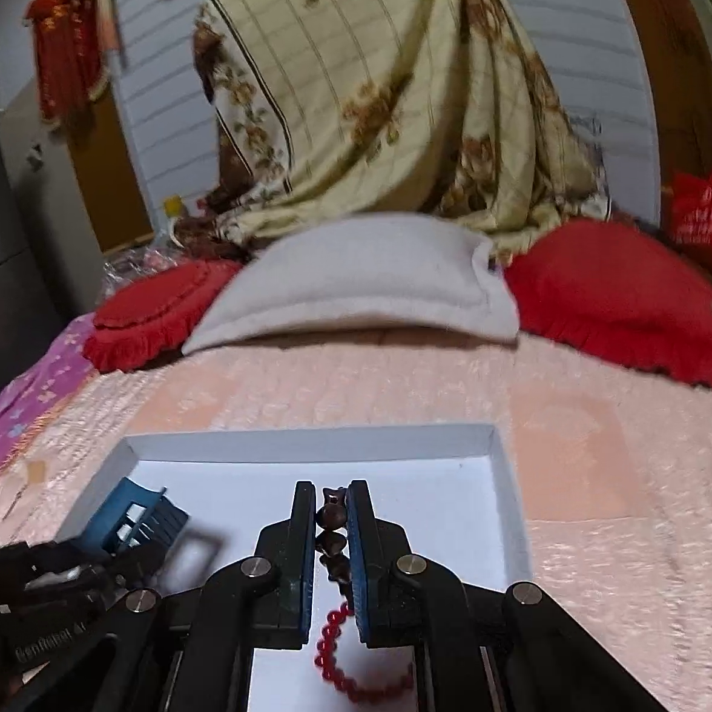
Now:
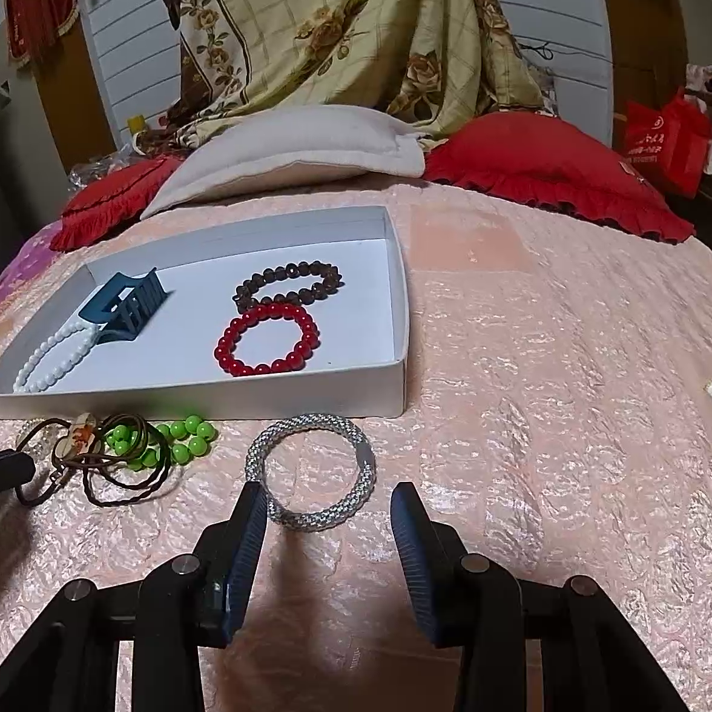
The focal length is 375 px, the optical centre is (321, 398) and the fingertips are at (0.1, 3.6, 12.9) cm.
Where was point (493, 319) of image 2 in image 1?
[618, 617]
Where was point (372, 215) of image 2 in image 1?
[477, 433]
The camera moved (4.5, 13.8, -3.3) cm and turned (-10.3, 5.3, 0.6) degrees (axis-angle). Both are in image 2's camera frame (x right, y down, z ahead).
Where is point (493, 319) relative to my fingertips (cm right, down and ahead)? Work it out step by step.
Same point in image 1: (618, 617)
Lens distortion: too large to triangulate
Depth by eye ~ 21.3 cm
Right of the camera ~ 10.7 cm
Down from the camera ~ -4.9 cm
From the fingertips = (right, down, depth) - fingertips = (10.7, -4.9, 21.3) - (0.1, 3.6, 12.9) = (10.6, -8.5, 8.4) cm
Is that point where the fingertips would close? no
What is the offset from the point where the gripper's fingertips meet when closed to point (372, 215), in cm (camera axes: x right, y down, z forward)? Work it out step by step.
Same point in image 1: (477, 433)
Lens distortion: too large to triangulate
Depth by eye ~ 29.9 cm
Right of the camera ~ 4.5 cm
Down from the camera ~ -16.1 cm
From the fingertips = (right, down, depth) - fingertips = (4.5, -16.1, 29.9) - (0.1, 3.6, 12.9) = (4.4, -19.7, 17.0) cm
Is that point where the fingertips would close? no
